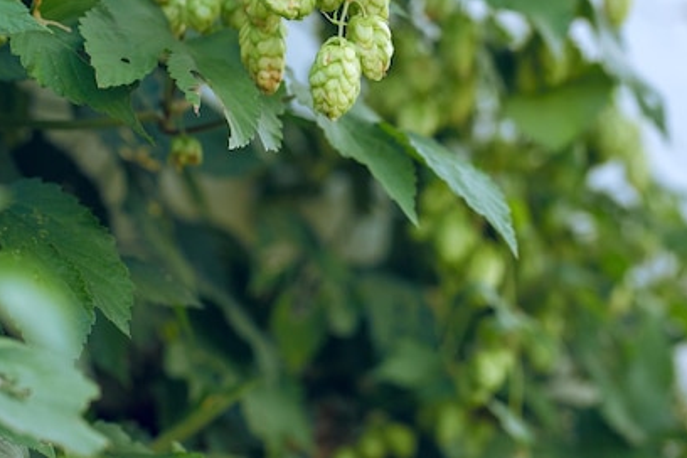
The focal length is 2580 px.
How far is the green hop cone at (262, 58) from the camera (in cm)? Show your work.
Endpoints: (270, 28), (270, 95)
Actual size ≈ 2.8 cm
Size in the image = 95 − 28 = 67 px
Depth = focal length × actual size ÷ size in the image = 2580 × 2.8 ÷ 67 = 107.8 cm
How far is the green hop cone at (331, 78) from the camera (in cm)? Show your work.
Endpoints: (334, 36), (334, 120)
Actual size ≈ 3.4 cm
Size in the image = 120 − 36 = 84 px
Depth = focal length × actual size ÷ size in the image = 2580 × 3.4 ÷ 84 = 104.4 cm
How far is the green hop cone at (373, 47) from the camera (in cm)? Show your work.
Endpoints: (357, 14), (383, 77)
Actual size ≈ 2.8 cm
Size in the image = √((383 − 357)² + (77 − 14)²) = 68 px
Depth = focal length × actual size ÷ size in the image = 2580 × 2.8 ÷ 68 = 106.2 cm
